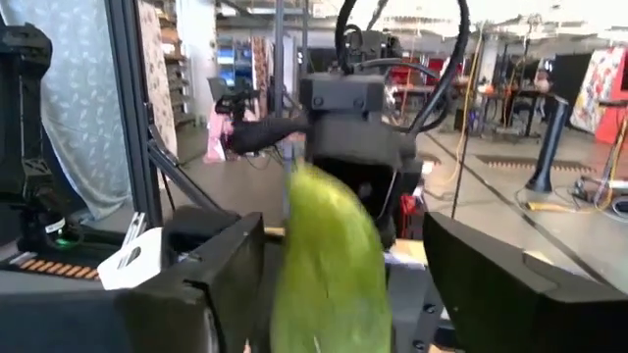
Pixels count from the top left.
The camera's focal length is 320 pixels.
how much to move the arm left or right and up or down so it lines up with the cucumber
To point right at the cucumber, I need to shift 0.6 centimeters left and 1.2 centimeters down.

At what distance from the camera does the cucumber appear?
From the viewpoint of this photo, the cucumber is 8.8 centimeters away.

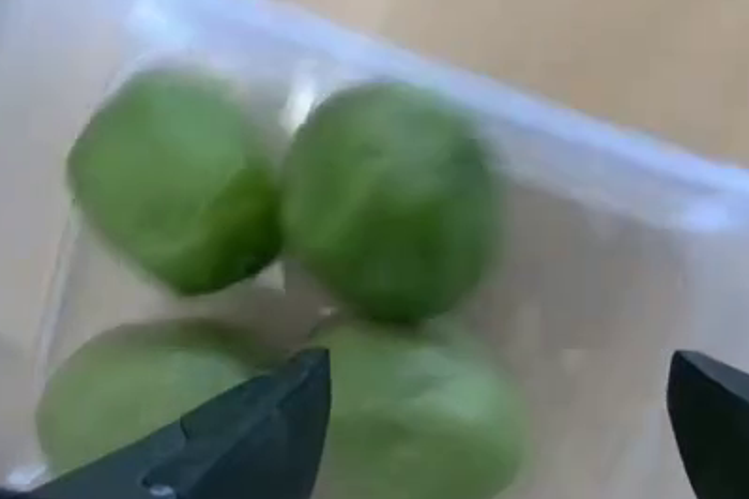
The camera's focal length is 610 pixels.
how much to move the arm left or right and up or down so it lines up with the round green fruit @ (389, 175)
To point right at the round green fruit @ (389, 175), I need to shift 1.7 centimeters left and 3.3 centimeters up.

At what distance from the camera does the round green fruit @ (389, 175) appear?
From the viewpoint of this photo, the round green fruit @ (389, 175) is 11.9 centimeters away.

